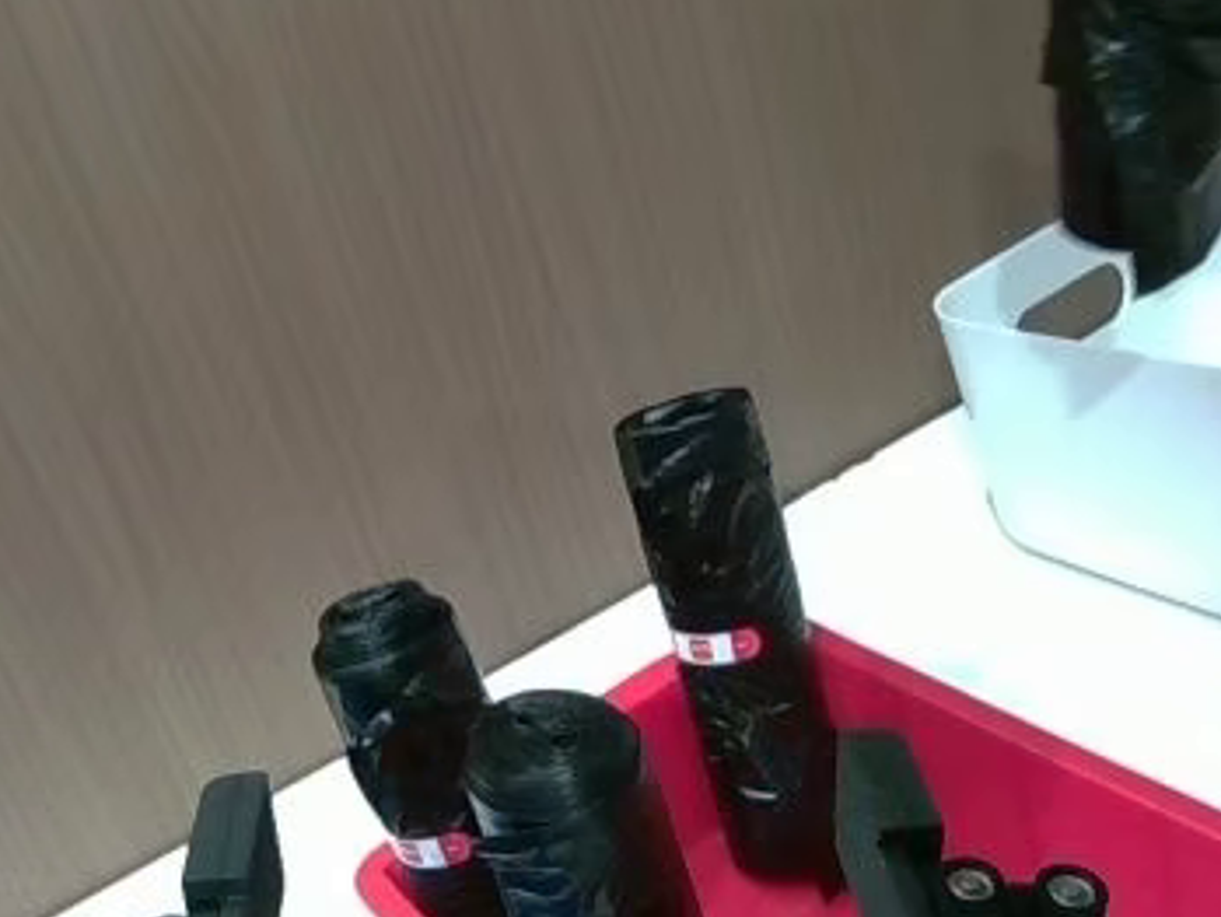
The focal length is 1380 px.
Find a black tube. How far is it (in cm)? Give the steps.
Location: (690, 453)
Edges: (679, 401), (807, 877)
Size in the image = √((807 − 679)² + (877 − 401)²) = 493 px
Actual size ≈ 16.3 cm
Distance = focal length × actual size / size in the image = 1380 × 16.3 / 493 = 45.6 cm
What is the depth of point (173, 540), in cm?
55.8
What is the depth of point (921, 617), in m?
0.58
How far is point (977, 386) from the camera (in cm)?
57.0
